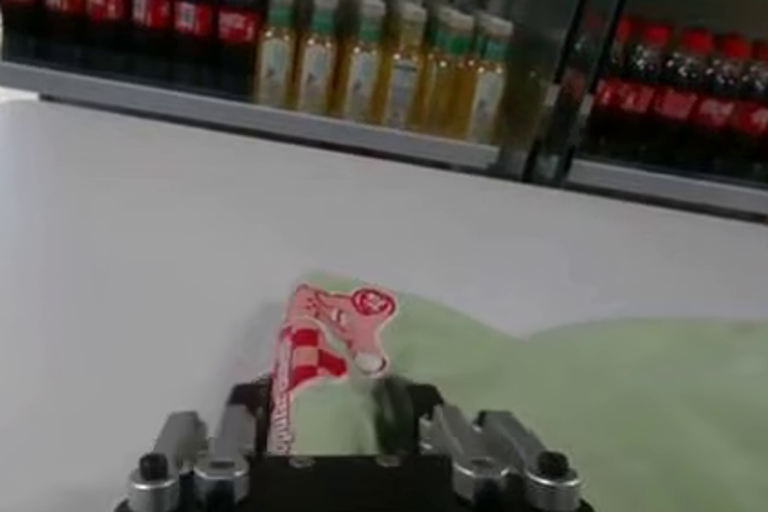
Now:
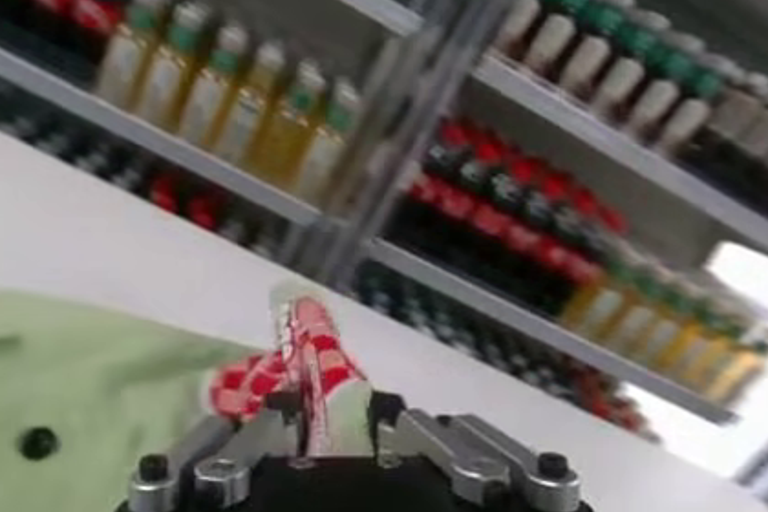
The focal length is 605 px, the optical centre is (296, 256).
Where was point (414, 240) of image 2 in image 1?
[597, 149]
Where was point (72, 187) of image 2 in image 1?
[363, 174]
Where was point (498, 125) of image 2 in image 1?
[637, 8]
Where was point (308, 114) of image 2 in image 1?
[465, 55]
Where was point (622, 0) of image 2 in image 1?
out of view
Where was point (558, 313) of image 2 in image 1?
out of view
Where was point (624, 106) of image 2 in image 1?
out of view
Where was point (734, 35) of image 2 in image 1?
out of view
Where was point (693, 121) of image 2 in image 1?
out of view
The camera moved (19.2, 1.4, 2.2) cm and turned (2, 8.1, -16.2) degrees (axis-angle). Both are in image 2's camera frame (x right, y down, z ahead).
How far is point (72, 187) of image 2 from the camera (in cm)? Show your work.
Match in image 1: (363, 174)
Lens distortion: small
With the camera's turn undone = (363, 174) rotated by (-2, -8.1, 16.2) degrees = (295, 205)
Shift in x = 295 - 72 = 223 px
Pixels from centre = 295 - 296 = -1 px
Depth = (focal length * move right - pixels from centre * move ahead) / shift = (605 * 19.2 - (-1) * 2.2) / 223 = (11616 - (-2.2)) / 223 = 11618.2 / 223 = 52.1 cm
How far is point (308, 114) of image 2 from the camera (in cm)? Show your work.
Match in image 1: (465, 55)
Lens distortion: small
With the camera's turn undone = (465, 55) rotated by (-2, -8.1, 16.2) degrees = (419, 125)
Shift in x = 419 - 308 = 111 px
Pixels from centre = 419 - 296 = 123 px
Depth = (focal length * move right - pixels from centre * move ahead) / shift = (605 * 19.2 - 123 * 2.2) / 111 = (11616 - 270.6) / 111 = 11345.4 / 111 = 102.2 cm
